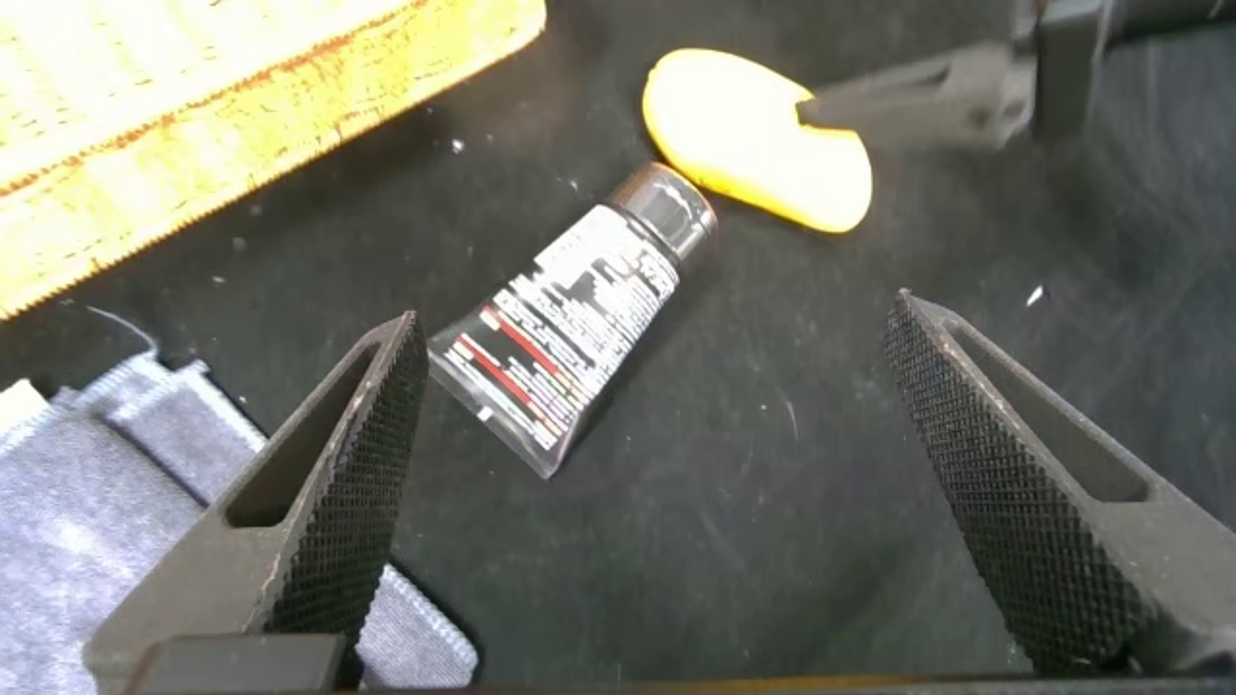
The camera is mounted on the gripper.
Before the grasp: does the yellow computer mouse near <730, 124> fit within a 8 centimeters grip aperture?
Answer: Yes
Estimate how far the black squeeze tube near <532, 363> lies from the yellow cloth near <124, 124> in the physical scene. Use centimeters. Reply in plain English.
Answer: Roughly 15.7 centimeters.
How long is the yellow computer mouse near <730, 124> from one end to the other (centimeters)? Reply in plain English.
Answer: Roughly 11.7 centimeters.
